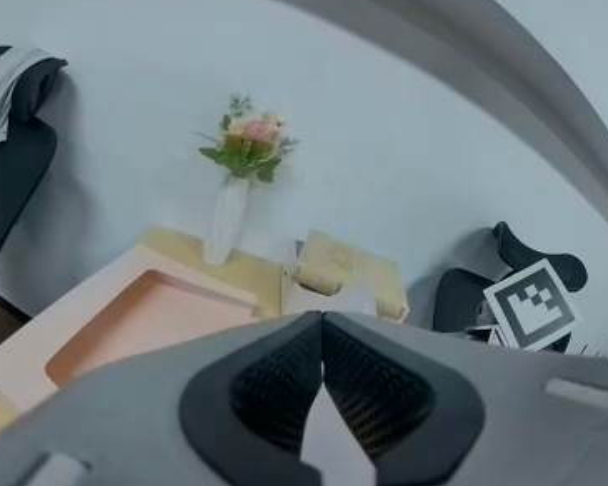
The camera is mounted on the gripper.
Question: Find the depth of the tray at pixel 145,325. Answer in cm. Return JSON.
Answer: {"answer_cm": 37.2}

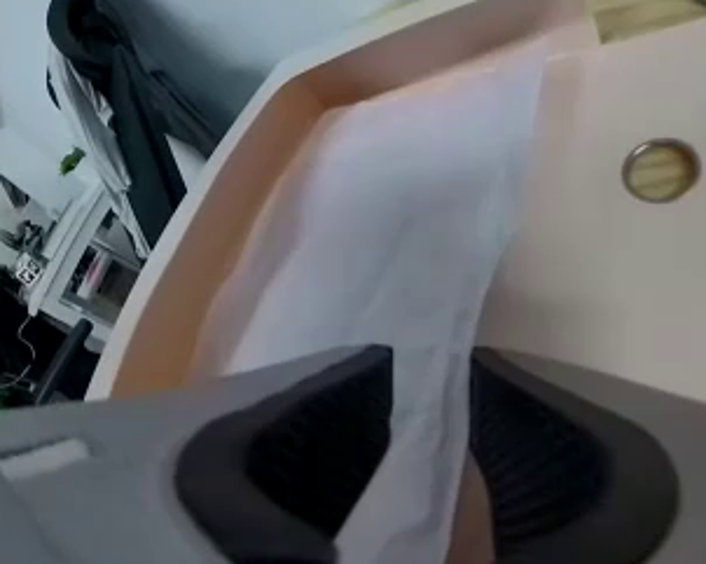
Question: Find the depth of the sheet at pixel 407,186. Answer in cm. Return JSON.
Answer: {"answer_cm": 17.8}

